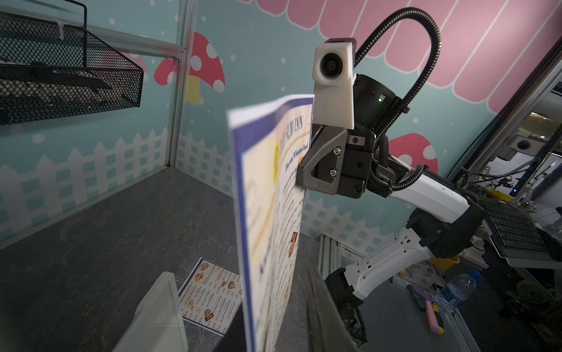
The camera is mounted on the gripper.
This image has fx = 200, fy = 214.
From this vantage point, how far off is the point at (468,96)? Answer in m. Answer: around 0.564 m
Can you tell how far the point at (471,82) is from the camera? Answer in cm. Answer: around 55.1 cm
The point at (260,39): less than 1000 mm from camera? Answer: yes
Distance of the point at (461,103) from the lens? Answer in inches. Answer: around 22.5 in
